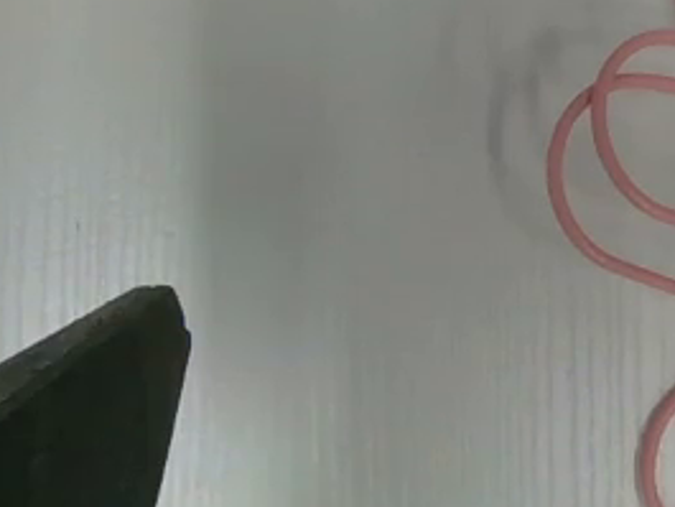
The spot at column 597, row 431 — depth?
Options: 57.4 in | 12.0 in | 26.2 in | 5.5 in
12.0 in
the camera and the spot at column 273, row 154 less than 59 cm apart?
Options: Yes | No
Yes
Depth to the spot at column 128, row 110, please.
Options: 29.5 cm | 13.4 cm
29.5 cm
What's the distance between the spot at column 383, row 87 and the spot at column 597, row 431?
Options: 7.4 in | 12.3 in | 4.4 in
4.4 in
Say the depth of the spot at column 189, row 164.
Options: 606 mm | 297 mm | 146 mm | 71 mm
297 mm
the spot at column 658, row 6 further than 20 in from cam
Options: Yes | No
No
